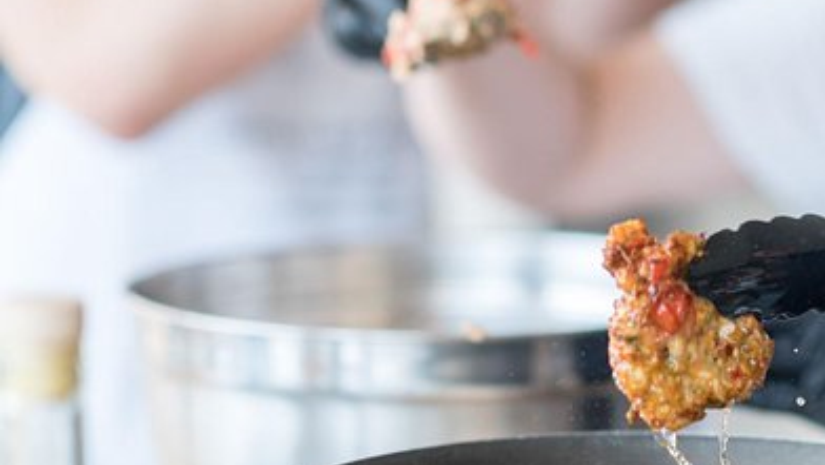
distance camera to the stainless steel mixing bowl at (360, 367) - 125 cm.
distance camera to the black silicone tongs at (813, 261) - 103 cm.
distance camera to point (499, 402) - 126 cm.
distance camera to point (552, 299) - 153 cm.
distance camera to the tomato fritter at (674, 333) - 103 cm.
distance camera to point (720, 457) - 107 cm.
